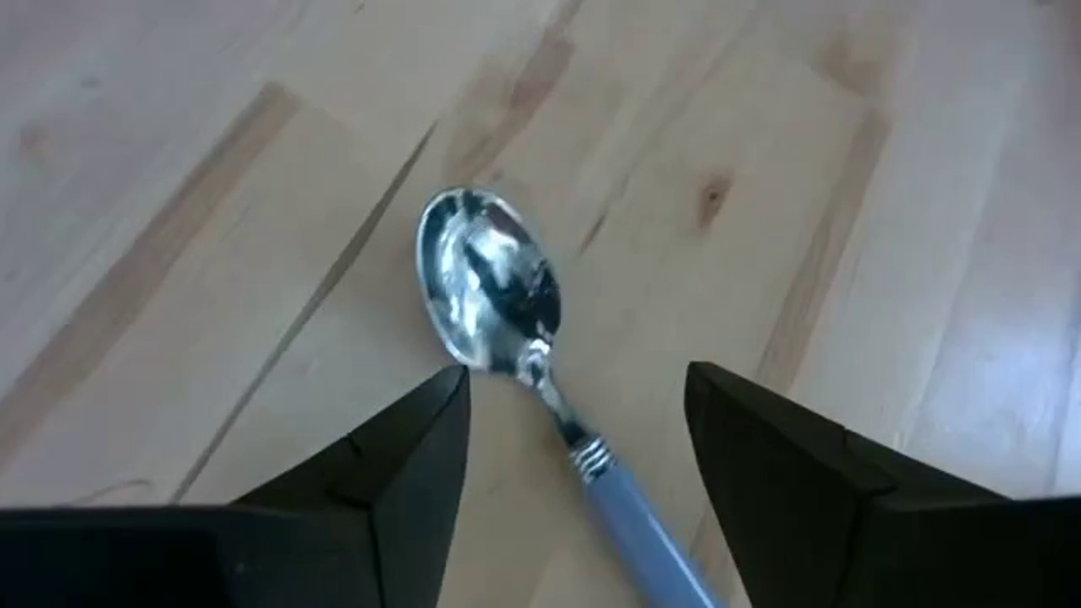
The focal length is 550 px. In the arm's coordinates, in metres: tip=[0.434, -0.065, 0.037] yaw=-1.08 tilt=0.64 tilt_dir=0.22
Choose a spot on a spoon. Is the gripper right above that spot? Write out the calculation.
Spoon: pixel (490, 287)
Going straight down, the gripper lands at: (545, 410)
Error right in the image ≈ -0.018 m
Error up in the image ≈ 0.029 m
Image right, in the arm's axes = (cos(yaw), sin(yaw)) = (cos(-1.08), sin(-1.08)) = (0.471, -0.882)
Image up, in the arm's axes = (-sin(yaw), cos(yaw)) = (0.882, 0.471)
Move = error right × image right + error up × image up = -0.018 × (0.471, -0.882) + 0.029 × (0.882, 0.471) = (0.017, 0.030) m
Target = tip + move = (0.434, -0.065) + (0.017, 0.030) = (0.451, -0.035) m
Distance to move = √(0.017² + 0.030²) = 0.034 m
Lined up (within 0.02 m)? 0.034 ≥ 0.02, so no
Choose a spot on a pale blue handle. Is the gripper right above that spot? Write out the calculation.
Pale blue handle: pixel (669, 583)
Going straight down, the gripper lands at: (545, 410)
Error right in the image ≈ 0.031 m
Error up in the image ≈ -0.044 m
Image right, in the arm's axes = (cos(yaw), sin(yaw)) = (cos(-1.08), sin(-1.08)) = (0.471, -0.882)
Image up, in the arm's axes = (-sin(yaw), cos(yaw)) = (0.882, 0.471)
Move = error right × image right + error up × image up = 0.031 × (0.471, -0.882) + (-0.044) × (0.882, 0.471) = (-0.024, -0.048) m
Target = tip + move = (0.434, -0.065) + (-0.024, -0.048) = (0.410, -0.113) m
Distance to move = √((-0.024)² + (-0.048)²) = 0.054 m
Lined up (within 0.02 m)? 0.054 ≥ 0.02, so no
